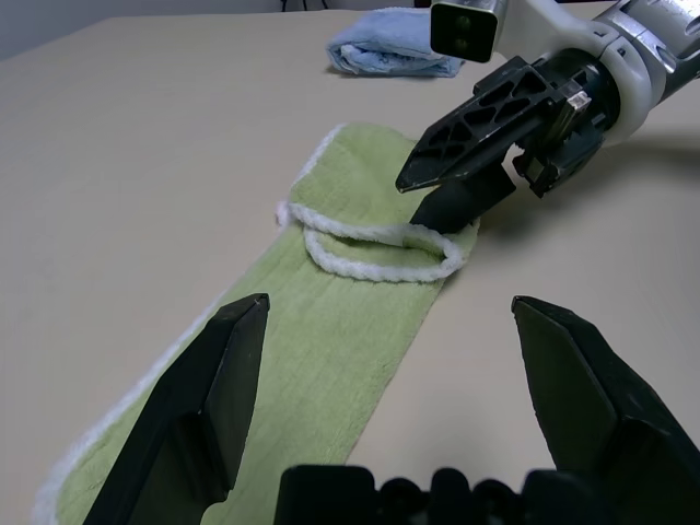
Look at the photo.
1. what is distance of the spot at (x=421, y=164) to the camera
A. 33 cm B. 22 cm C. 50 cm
B.
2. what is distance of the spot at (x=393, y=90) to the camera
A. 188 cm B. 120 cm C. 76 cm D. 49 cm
D.
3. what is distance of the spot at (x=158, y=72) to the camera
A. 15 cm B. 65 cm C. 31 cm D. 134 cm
B.
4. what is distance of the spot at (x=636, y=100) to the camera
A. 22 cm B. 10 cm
A.
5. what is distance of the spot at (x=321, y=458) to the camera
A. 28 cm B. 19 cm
B.
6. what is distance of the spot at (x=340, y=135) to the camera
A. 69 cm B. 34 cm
B.
